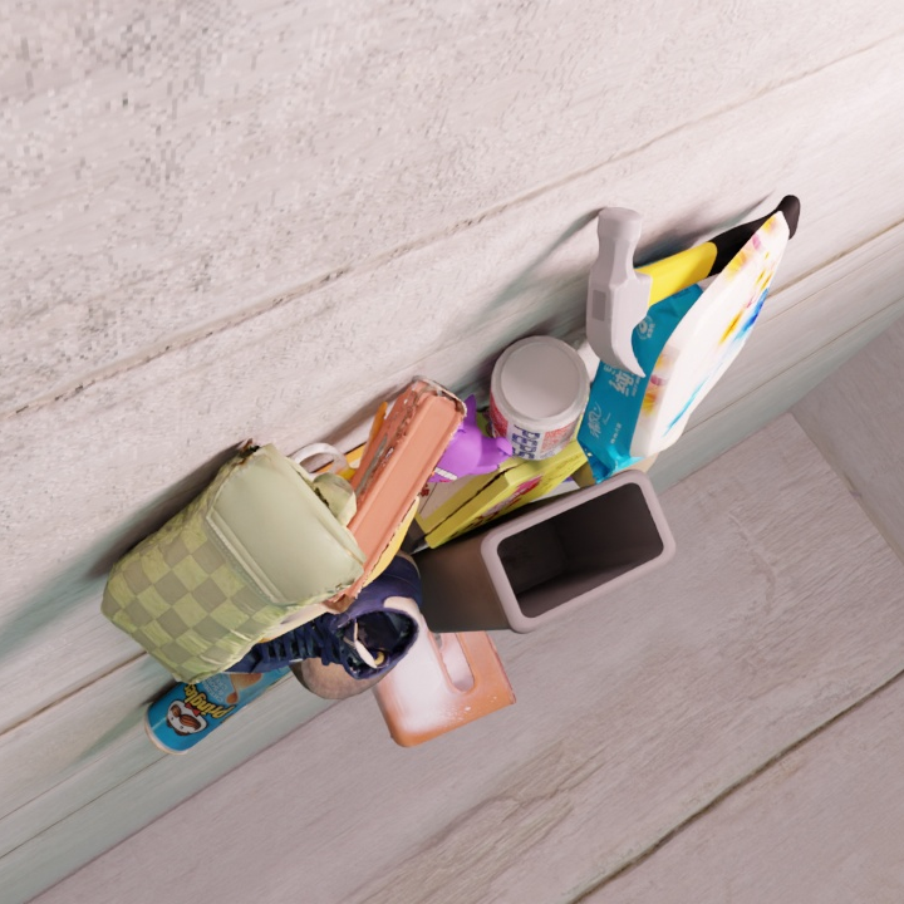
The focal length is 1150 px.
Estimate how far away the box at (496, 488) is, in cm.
113.3
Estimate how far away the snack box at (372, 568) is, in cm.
96.1
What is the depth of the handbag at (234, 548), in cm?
78.1
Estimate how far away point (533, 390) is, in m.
0.926
